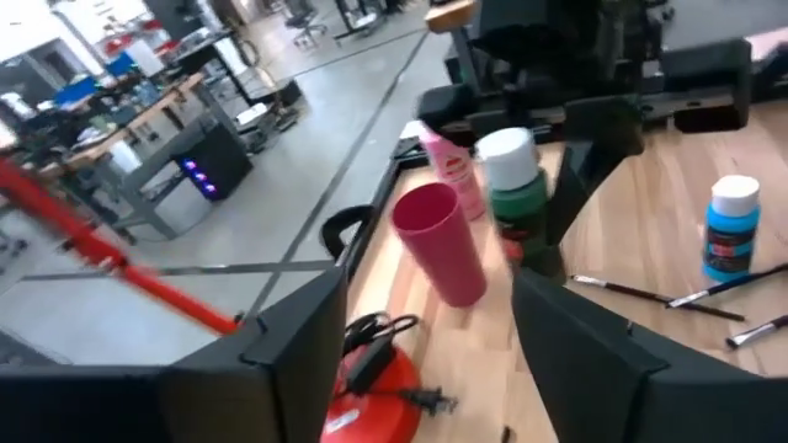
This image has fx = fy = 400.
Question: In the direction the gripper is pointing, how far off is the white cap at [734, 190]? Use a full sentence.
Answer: Projected onto the approach axis, the distance from the fingertips to the white cap at [734, 190] comes to 20.0cm.

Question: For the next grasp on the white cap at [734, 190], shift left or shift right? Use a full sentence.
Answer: To line up with the white cap at [734, 190], the gripper must shift right.

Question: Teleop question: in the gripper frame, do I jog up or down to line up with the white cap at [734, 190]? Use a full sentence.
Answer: In the gripper frame, pointing straight at the white cap at [734, 190] requires the gripper to move down.

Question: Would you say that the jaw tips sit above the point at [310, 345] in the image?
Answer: Yes.

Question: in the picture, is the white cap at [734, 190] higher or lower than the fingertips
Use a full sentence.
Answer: The white cap at [734, 190] is higher in the picture.

